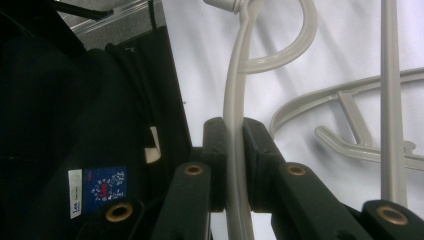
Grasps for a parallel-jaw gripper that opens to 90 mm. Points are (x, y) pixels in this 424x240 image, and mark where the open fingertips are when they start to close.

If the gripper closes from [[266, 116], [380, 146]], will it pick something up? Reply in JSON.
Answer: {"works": true}

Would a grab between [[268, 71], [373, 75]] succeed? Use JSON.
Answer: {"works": false, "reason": "slips"}

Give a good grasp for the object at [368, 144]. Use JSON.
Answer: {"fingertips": [[265, 117], [381, 140]]}

